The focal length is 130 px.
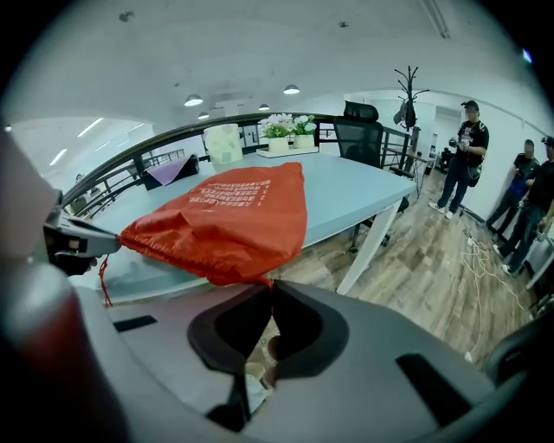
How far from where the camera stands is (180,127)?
0.616 meters

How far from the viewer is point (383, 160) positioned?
61.92 inches

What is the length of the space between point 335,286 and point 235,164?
3.095ft

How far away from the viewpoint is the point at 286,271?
0.920 metres

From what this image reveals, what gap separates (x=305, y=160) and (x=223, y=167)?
1.153ft

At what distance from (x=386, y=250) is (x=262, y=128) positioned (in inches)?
52.33

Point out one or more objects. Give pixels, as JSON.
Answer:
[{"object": "wood floor", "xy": [416, 260]}]

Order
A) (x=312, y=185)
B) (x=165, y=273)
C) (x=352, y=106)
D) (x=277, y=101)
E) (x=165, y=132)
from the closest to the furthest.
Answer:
(x=165, y=273) < (x=312, y=185) < (x=165, y=132) < (x=352, y=106) < (x=277, y=101)

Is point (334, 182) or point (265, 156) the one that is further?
point (265, 156)

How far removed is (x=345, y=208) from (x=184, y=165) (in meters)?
0.592

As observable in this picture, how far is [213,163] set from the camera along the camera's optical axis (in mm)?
610

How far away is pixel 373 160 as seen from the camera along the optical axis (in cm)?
98.9

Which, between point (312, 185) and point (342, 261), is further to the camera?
point (342, 261)

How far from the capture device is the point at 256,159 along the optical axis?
1.949 feet

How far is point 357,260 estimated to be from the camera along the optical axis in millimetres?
530

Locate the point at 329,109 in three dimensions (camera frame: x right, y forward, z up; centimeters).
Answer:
(183.8, 351.9, 370.6)

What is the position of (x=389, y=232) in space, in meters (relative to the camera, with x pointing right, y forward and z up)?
(1.175, 1.097, -0.153)

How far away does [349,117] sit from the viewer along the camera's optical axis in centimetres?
86.1
